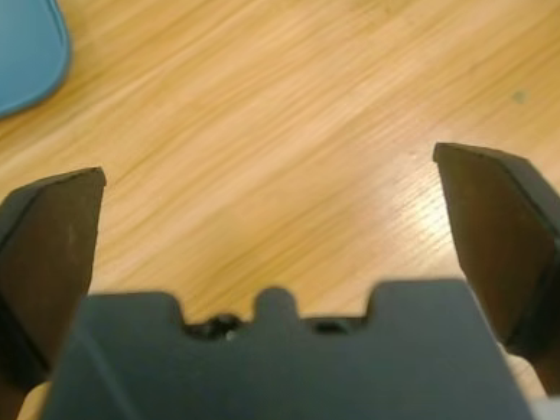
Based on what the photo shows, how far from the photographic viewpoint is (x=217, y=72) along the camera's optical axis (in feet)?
0.83

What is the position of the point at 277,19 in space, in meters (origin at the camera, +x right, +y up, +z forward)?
(-0.001, 0.116, 0.257)

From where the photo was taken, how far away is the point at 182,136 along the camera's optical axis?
0.25 meters

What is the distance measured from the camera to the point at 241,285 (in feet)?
0.79

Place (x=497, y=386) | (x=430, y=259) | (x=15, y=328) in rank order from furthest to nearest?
(x=430, y=259), (x=15, y=328), (x=497, y=386)

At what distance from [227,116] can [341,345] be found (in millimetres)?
215

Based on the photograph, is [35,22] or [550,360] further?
[35,22]

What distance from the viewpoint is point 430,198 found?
0.25 metres

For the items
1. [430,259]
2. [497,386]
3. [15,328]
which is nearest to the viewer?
[497,386]

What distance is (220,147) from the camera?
248 mm

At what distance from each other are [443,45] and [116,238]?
0.735ft

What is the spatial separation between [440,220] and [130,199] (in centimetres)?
17.8

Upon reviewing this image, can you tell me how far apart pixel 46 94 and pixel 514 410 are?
265 millimetres

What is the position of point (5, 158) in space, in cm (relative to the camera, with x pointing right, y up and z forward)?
(-16.0, 3.0, 24.3)

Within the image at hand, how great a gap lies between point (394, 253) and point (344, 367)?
0.20 m

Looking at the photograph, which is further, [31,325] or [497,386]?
[31,325]

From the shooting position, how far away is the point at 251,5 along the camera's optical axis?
0.846 ft

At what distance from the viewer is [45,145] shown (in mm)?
244

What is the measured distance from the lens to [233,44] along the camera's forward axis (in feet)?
0.84

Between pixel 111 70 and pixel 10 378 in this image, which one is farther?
pixel 111 70

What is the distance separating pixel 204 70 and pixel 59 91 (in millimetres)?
86

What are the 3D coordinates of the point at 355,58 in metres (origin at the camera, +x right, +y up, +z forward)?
(0.045, 0.091, 0.256)

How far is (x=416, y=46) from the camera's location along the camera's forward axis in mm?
258
